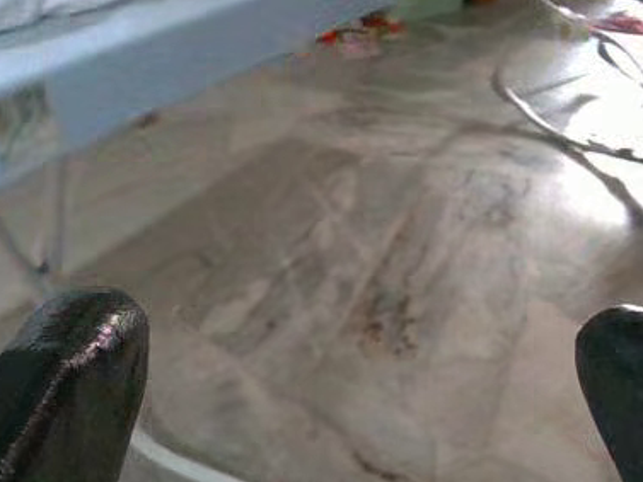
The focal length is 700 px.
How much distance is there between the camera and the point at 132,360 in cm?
9.5

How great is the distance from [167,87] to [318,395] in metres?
0.796

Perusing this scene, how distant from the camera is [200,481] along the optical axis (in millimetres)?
897

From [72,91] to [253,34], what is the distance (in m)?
0.130

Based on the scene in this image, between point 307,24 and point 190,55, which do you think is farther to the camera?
point 307,24

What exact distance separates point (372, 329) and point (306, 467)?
12.64 inches

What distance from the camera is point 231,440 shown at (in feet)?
3.367

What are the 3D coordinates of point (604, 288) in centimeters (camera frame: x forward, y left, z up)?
(131.3, -53.8, -9.2)

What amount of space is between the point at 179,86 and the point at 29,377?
0.334 metres

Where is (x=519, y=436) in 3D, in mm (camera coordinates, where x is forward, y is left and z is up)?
(1024, -298, -296)

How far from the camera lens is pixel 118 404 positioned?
0.291 ft

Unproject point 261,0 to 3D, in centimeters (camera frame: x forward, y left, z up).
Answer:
(42.3, 3.5, 14.2)

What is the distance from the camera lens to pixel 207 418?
106.6 cm

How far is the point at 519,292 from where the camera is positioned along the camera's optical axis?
51.44 inches

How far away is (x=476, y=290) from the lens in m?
1.313

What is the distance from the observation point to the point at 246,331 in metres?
1.232

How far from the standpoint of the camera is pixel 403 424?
104.5cm

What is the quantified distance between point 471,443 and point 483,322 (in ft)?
0.919
